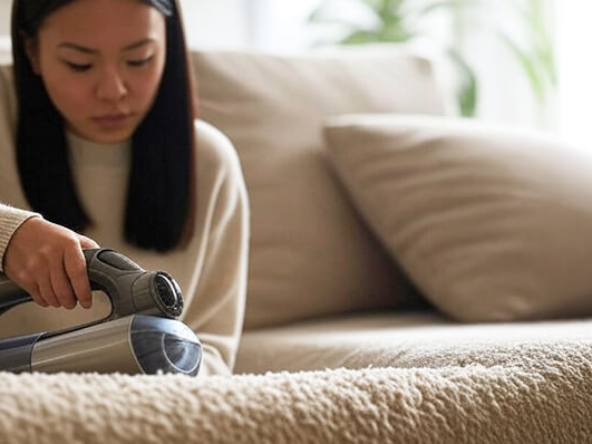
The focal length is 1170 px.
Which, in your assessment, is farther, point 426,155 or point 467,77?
point 467,77

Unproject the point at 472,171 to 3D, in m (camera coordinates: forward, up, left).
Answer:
(1.64, 0.07, -0.24)

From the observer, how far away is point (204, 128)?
1438 mm

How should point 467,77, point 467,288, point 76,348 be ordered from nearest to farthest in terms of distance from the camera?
point 76,348
point 467,288
point 467,77

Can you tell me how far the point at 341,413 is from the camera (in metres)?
0.76

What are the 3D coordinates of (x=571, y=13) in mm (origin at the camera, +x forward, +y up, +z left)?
(2441, 428, -566)

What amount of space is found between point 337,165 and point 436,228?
6.6 inches

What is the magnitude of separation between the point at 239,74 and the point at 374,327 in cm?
43

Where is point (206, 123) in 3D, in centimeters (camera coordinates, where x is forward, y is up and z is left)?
(164, 14, 12)

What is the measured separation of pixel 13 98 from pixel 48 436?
774 mm

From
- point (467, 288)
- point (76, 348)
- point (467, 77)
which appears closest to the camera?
point (76, 348)

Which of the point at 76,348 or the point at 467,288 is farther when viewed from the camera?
the point at 467,288

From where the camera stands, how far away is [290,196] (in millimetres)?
1620

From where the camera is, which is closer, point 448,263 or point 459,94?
point 448,263

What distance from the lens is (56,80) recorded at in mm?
1245

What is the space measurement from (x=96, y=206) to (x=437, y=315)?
1.77 feet

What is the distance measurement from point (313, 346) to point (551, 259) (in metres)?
0.41

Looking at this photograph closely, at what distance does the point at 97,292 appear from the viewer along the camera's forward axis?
1.19 meters

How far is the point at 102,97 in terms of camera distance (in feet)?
4.06

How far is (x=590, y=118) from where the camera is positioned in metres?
2.41

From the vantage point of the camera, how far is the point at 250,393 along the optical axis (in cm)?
73

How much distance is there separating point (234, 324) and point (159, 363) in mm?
591

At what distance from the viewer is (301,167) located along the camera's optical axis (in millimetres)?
1644
